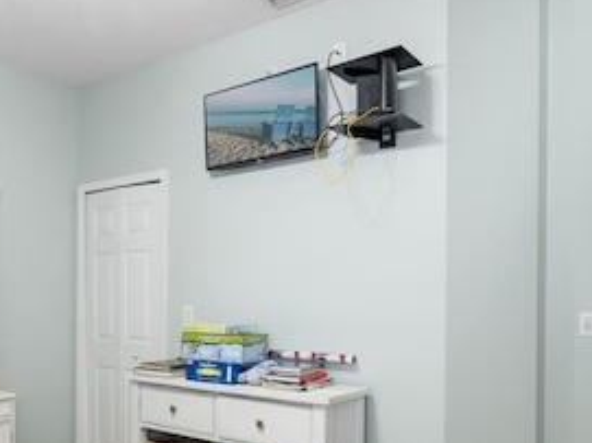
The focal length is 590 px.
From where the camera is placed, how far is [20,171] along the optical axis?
152 inches

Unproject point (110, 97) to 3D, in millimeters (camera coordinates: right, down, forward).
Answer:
(-1338, -862, 4204)

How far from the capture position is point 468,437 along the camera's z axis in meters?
2.76

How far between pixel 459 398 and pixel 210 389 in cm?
117

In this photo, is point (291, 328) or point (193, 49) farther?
point (193, 49)

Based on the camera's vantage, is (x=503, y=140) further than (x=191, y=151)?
No

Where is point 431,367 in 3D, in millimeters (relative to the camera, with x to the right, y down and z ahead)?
(612, 697, 2808)

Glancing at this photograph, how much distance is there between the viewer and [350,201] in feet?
10.3

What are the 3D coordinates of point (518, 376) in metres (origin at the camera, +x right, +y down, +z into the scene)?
(1.01, 0.74, 2.85)

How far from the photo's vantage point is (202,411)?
9.39 ft

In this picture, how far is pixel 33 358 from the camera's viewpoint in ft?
12.4

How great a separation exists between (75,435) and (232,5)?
302 cm

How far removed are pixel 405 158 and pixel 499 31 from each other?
2.27 ft

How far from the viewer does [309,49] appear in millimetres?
3396

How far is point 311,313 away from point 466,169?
1.03 m

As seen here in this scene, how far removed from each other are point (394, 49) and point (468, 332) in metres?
1.31

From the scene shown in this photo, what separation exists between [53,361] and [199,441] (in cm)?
146

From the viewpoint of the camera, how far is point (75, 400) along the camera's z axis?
3.99m

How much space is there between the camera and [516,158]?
118 inches

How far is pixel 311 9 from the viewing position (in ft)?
11.2

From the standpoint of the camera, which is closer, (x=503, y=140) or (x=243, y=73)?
(x=503, y=140)
